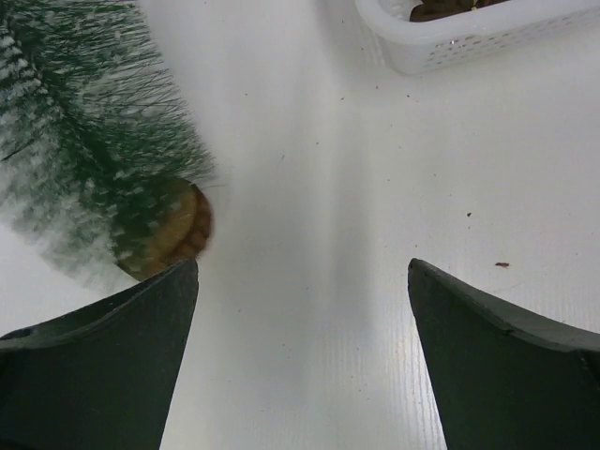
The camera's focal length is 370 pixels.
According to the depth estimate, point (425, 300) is 129mm from the camera.
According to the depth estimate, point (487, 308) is 92mm from the camera.
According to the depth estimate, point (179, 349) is 129mm from the camera.
